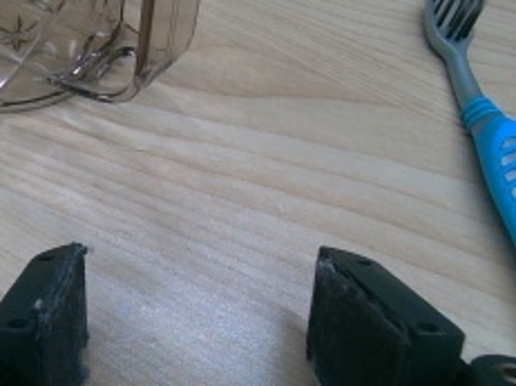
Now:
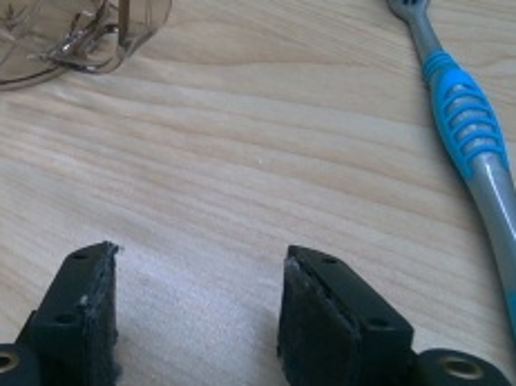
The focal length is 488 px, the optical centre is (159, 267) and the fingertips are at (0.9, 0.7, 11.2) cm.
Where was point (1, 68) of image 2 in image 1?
[5, 87]
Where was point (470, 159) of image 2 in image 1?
out of view
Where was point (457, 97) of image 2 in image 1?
[510, 152]
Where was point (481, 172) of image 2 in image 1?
out of view
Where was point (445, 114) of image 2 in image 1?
[498, 170]
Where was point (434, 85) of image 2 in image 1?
[480, 136]
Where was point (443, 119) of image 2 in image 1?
[495, 175]
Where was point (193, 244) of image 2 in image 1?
[205, 300]
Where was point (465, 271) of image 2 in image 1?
[499, 346]
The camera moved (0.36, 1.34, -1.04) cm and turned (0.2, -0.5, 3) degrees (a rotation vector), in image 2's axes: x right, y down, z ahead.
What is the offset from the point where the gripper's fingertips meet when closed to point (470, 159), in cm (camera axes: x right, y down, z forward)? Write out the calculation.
In image 1: out of view, so can't triangulate
Depth ≈ 12.4 cm
Right of the camera = (x - centre x) × depth / focal length = (470 - 159) × 12.4 / 488 = 7.9 cm
Down from the camera = (y - centre y) × depth / focal length = (159 - 267) × 12.4 / 488 = -2.7 cm
From the fingertips = (right, down, depth) - fingertips = (7.9, -2.7, 12.4) - (0.9, 0.7, 11.2) = (7.0, -3.4, 1.2) cm
Between the fingers? no
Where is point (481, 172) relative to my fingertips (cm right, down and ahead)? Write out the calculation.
In image 1: out of view, so can't triangulate
Depth ≈ 12.1 cm
Right of the camera = (x - centre x) × depth / focal length = (481 - 159) × 12.1 / 488 = 8.0 cm
Down from the camera = (y - centre y) × depth / focal length = (172 - 267) × 12.1 / 488 = -2.4 cm
From the fingertips = (right, down, depth) - fingertips = (8.0, -2.4, 12.1) - (0.9, 0.7, 11.2) = (7.1, -3.1, 0.9) cm
Between the fingers? no
